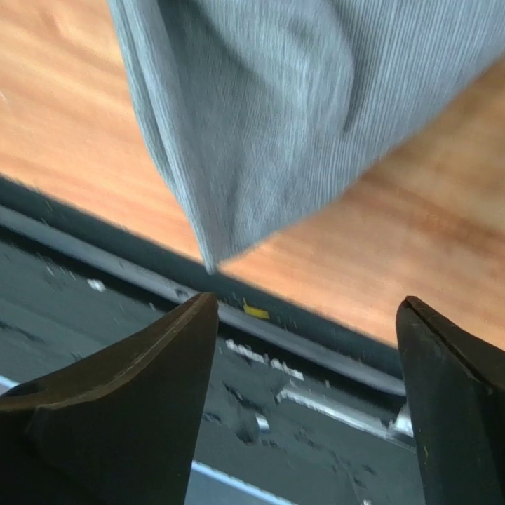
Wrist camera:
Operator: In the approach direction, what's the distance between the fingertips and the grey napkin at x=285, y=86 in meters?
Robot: Approximately 0.028 meters.
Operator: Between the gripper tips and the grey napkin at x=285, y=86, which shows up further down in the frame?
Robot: The gripper tips.
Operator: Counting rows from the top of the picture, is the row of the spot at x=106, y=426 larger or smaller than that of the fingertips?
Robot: Larger.
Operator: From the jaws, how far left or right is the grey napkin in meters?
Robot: Left 0.005 meters.
